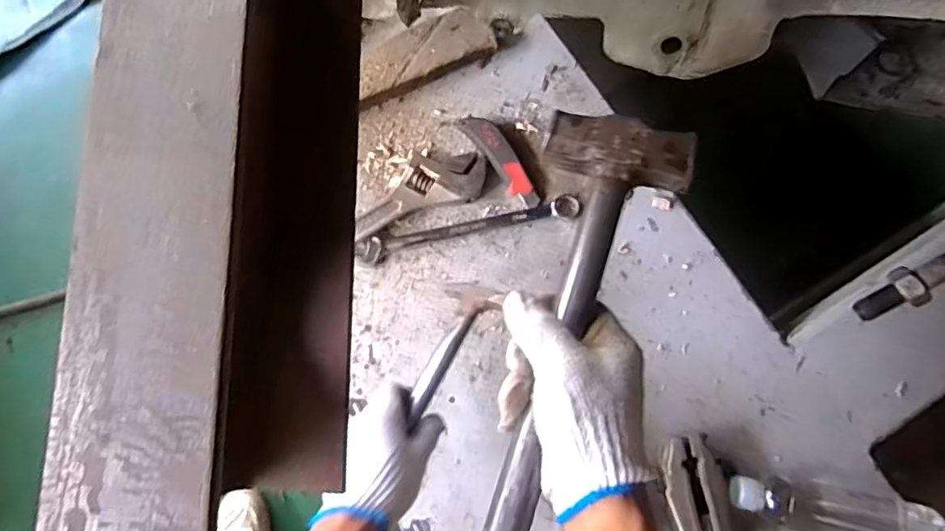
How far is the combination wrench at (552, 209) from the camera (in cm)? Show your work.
Edges: (355, 254), (580, 202)
Actual size across the view ~ 29.3 cm
Size in the image = sqrt((580 - 355)**2 + (254 - 202)**2) = 231 px
Focal length ~ 570 px
Distance = focal length * actual size / size in the image = 570 * 29.3 / 231 = 72.3 cm
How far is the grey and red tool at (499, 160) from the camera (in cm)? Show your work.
Edges: (469, 116), (538, 204)
Actual size across the view ~ 14.6 cm
Size in the image = sqrt((538 - 469)**2 + (204 - 116)**2) = 112 px
Distance = focal length * actual size / size in the image = 570 * 14.6 / 112 = 74.3 cm
